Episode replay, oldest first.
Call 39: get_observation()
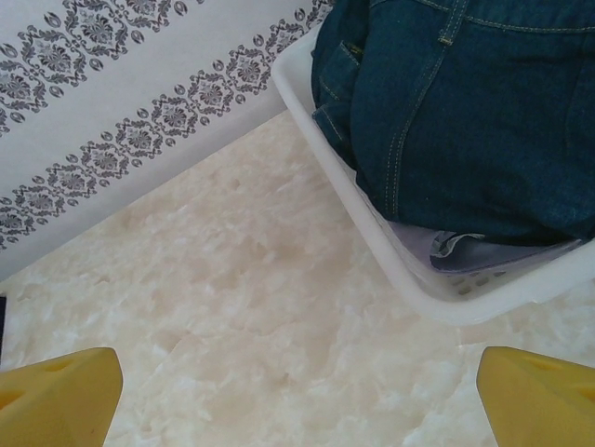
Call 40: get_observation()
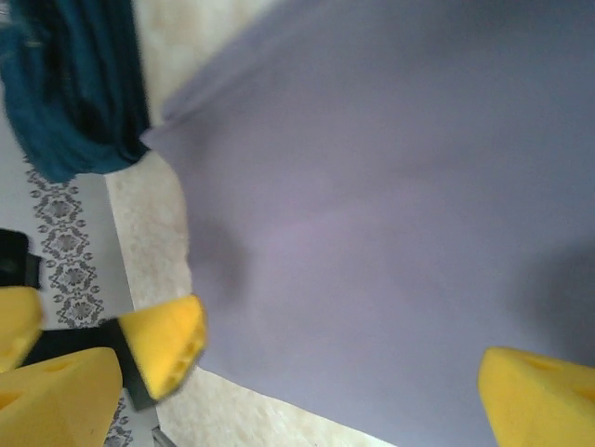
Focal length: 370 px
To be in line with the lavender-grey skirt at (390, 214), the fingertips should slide 1.7 inches right.
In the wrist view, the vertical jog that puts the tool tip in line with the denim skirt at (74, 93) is 1.4 inches up.
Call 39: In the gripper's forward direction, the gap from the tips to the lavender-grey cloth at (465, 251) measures 6.9 inches.
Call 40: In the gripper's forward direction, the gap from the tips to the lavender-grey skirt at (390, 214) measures 3.4 inches.
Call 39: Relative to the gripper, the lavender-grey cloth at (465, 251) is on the right.
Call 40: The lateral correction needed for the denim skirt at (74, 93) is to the left.
